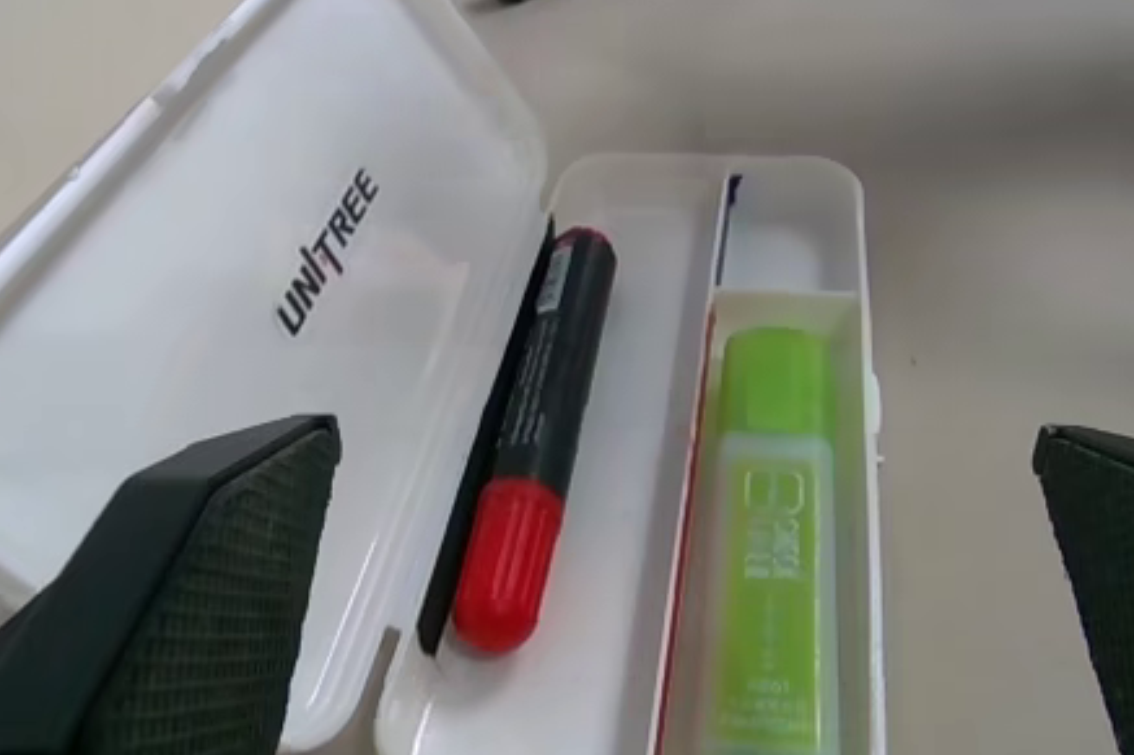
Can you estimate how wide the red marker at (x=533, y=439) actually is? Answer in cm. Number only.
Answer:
1.7
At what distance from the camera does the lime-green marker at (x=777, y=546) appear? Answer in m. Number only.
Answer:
0.199
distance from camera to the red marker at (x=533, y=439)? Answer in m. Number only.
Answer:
0.219
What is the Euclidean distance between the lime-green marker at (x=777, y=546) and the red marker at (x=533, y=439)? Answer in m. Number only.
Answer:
0.056
